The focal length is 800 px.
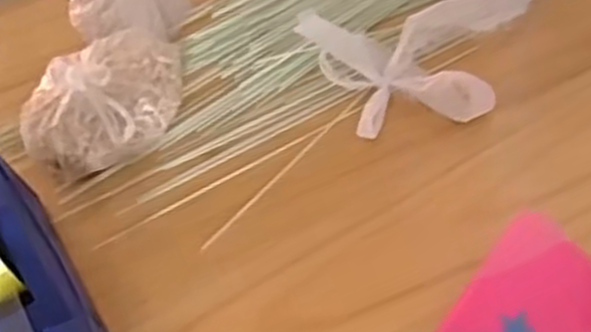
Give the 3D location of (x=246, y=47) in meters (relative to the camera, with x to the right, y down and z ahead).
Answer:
(-0.042, -0.106, 0.747)

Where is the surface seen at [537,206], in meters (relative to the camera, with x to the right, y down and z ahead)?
(0.197, 0.032, 0.628)

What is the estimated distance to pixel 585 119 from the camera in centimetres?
65.6

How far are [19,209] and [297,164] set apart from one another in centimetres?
20.7

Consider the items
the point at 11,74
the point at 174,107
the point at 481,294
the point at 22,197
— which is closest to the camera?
the point at 481,294

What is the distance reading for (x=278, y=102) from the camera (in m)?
0.70

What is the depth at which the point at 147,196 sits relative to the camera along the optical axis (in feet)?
2.18

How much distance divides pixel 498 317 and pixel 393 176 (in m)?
0.16

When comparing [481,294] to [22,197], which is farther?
[22,197]

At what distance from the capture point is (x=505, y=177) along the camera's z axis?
63.7cm

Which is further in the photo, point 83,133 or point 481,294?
point 83,133

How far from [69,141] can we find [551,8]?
421 mm

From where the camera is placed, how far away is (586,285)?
545 mm

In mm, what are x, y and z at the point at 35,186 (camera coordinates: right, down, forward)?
(-209, 19, 694)

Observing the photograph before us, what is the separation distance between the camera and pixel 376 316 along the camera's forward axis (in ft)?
1.96

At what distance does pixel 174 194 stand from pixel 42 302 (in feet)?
0.51

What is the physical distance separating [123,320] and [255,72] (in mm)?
248

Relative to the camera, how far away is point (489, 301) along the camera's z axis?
53.8 centimetres

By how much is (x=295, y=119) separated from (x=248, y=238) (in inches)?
4.57

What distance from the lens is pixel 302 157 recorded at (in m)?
0.67

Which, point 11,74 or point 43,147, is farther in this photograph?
point 11,74

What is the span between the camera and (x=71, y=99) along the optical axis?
679 mm

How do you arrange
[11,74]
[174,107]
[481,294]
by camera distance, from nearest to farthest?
[481,294] → [174,107] → [11,74]
